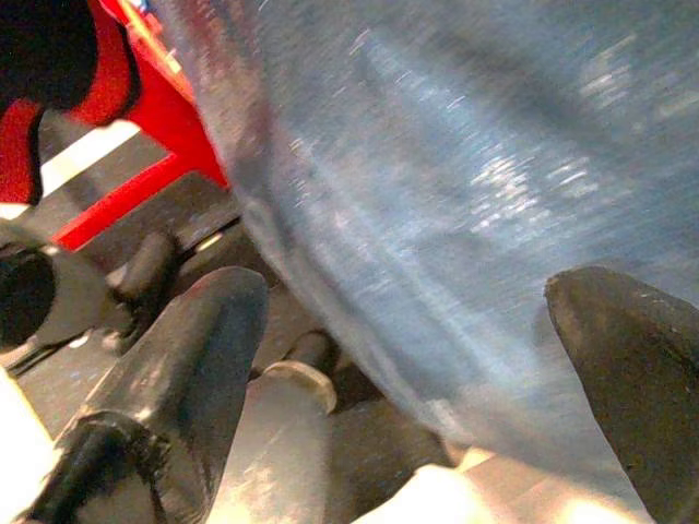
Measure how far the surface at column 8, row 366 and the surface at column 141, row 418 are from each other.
Around 892 millimetres
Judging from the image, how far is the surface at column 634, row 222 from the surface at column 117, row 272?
Around 788 millimetres
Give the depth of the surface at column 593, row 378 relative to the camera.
Around 86 millimetres
